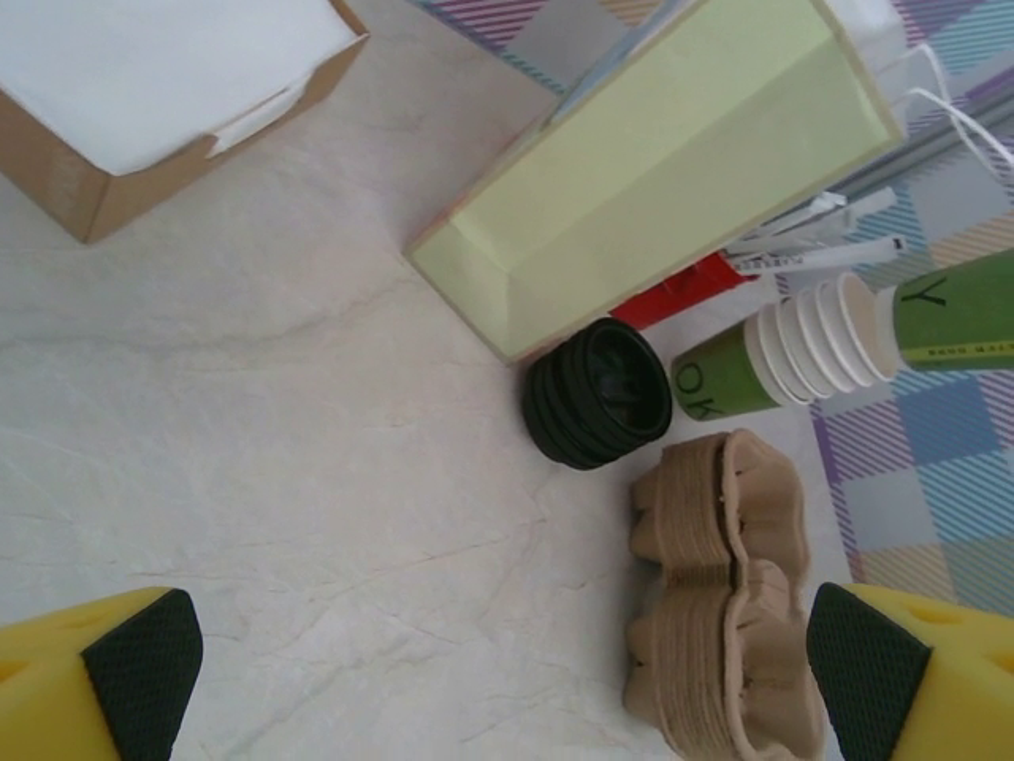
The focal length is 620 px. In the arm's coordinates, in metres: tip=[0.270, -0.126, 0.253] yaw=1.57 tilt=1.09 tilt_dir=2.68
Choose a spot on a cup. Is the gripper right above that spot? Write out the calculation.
Cup: pixel (945, 321)
Where the gripper would land: (128, 666)
Error right in the picture ≈ 0.380 m
Error up in the picture ≈ 0.206 m
Picture right, in the arm's axes = (cos(yaw), sin(yaw)) = (cos(1.57), sin(1.57)) = (0.001, 1.000)
Picture up, in the arm's axes = (-sin(yaw), cos(yaw)) = (-1.000, 0.001)
Move = error right × picture right + error up × picture up = 0.380 × (0.001, 1.000) + 0.206 × (-1.000, 0.001) = (-0.206, 0.380) m
Goal = tip + move = (0.270, -0.126) + (-0.206, 0.380) = (0.064, 0.254) m
Distance to move = √((-0.206)² + 0.380²) = 0.432 m
Lined up (within 0.02 m)? 0.432 ≥ 0.02, so no
